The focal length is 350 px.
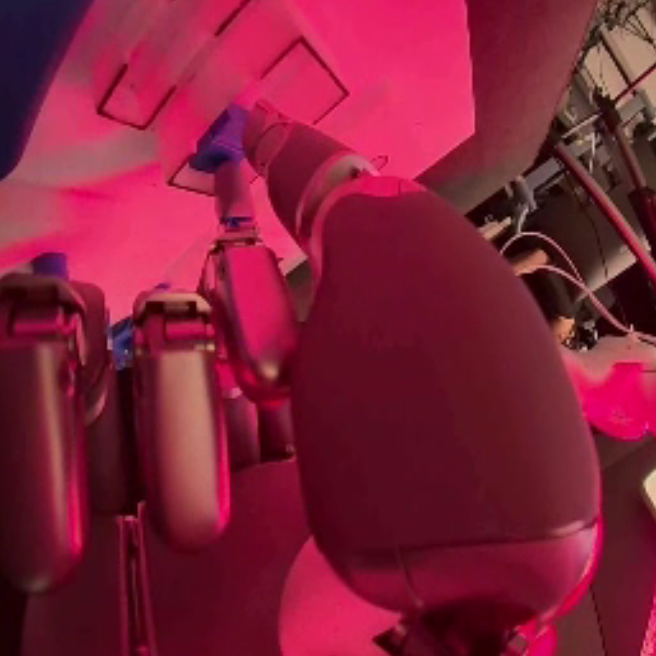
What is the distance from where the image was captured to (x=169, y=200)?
15.5cm

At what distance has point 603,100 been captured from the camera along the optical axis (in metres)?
0.492

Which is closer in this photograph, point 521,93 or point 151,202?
point 151,202

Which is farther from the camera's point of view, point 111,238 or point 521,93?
point 521,93

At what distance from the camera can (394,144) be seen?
0.723ft

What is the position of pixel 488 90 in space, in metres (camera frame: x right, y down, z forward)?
(0.124, -0.138, 0.216)

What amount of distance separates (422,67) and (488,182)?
0.385 metres

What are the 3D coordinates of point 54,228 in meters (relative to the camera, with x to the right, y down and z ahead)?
(-0.122, -0.031, 0.121)

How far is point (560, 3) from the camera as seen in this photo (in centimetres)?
15.1

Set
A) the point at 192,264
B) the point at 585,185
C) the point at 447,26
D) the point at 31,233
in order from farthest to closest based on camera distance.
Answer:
the point at 585,185, the point at 192,264, the point at 447,26, the point at 31,233

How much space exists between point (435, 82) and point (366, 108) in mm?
49

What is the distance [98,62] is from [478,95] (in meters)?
0.242

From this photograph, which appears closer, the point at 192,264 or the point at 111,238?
the point at 111,238

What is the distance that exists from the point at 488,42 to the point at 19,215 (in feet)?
0.832

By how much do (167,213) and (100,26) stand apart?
0.332 feet

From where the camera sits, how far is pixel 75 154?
0.099 m

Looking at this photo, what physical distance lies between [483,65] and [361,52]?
110 millimetres

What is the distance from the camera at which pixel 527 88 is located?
244mm

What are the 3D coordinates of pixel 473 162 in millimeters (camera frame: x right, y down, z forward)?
(170, -147, 355)

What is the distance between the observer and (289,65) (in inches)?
4.40

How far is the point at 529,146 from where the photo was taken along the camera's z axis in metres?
0.426

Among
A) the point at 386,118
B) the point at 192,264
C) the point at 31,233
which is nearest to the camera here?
the point at 31,233

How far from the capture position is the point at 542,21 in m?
0.163
